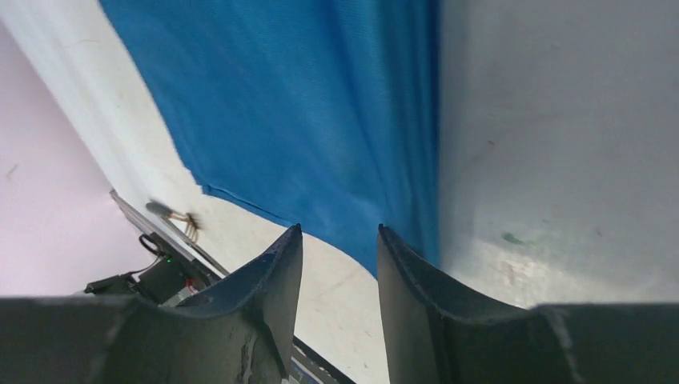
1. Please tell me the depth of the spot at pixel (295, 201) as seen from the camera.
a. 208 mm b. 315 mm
a.
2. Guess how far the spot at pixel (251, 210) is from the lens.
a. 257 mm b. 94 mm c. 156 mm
a.
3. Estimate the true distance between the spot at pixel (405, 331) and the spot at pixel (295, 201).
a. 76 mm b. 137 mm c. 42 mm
b.
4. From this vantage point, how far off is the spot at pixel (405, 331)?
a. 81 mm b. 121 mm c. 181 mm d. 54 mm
a.
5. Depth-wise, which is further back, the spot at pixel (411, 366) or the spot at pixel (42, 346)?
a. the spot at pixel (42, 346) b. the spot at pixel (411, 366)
b.
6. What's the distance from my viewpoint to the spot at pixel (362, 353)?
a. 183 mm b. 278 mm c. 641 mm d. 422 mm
b.
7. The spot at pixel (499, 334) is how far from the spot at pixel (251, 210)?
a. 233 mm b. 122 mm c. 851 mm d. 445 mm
a.
